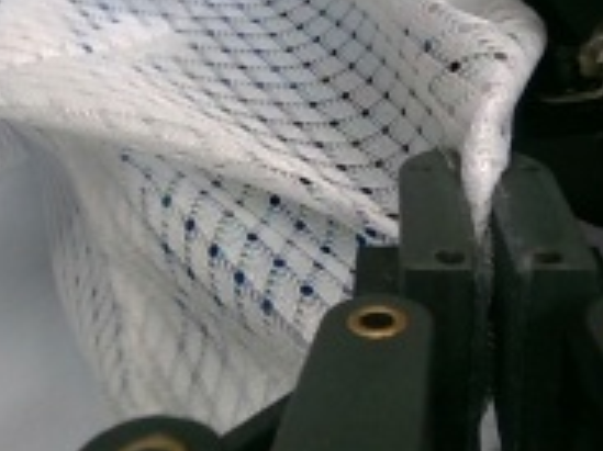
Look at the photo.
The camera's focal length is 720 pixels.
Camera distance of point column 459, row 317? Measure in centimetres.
7.8 centimetres
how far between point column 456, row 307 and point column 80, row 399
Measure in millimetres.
135 millimetres
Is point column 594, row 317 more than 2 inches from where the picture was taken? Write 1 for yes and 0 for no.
1
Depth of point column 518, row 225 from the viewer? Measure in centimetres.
8.3 centimetres
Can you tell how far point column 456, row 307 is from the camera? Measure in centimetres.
7.8 centimetres
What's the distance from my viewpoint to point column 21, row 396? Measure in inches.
7.4 inches
